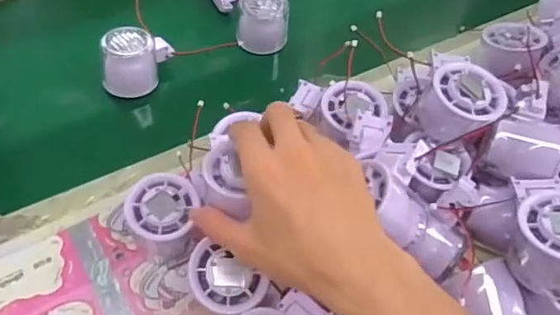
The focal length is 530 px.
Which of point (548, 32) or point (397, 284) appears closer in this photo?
point (397, 284)

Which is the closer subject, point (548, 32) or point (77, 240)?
point (77, 240)

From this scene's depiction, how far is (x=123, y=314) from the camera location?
0.42 metres

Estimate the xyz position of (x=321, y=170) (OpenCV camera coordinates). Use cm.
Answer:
(2.5, 0.8, 33.8)

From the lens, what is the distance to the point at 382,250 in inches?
12.66

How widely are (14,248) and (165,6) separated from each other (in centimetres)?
35.3

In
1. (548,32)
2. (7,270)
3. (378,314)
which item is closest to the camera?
(378,314)

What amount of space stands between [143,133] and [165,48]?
9.8 centimetres

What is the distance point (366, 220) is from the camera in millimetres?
330

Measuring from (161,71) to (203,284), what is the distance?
0.901ft

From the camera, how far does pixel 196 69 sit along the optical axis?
1.940ft

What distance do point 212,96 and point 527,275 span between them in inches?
13.88

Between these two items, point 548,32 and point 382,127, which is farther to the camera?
point 548,32

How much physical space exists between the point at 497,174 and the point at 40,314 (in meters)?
0.39

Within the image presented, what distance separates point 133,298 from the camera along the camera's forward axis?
428 millimetres

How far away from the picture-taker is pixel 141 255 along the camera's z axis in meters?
0.45

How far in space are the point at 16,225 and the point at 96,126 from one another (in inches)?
5.64

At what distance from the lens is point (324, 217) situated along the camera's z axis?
324 mm

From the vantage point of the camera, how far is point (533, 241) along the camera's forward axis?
38.4 centimetres

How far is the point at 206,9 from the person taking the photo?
2.143ft

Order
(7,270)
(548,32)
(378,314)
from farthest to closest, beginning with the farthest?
(548,32) → (7,270) → (378,314)

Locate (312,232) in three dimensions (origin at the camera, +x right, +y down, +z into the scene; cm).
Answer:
(1.8, 4.3, 32.1)

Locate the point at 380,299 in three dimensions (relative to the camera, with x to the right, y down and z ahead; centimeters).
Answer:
(5.4, 7.7, 30.5)
